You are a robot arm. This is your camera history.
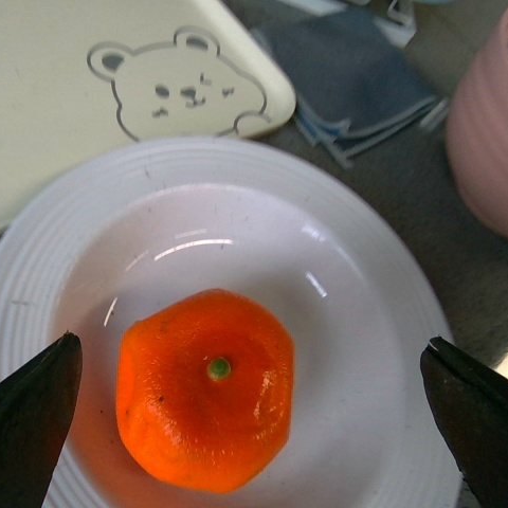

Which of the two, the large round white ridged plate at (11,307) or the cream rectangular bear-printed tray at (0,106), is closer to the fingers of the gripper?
the large round white ridged plate
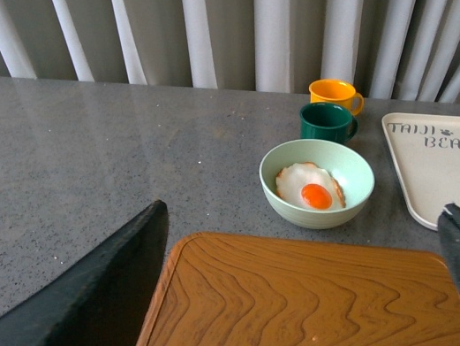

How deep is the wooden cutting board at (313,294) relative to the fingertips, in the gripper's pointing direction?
12.6cm
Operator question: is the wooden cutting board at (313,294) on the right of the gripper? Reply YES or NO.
YES
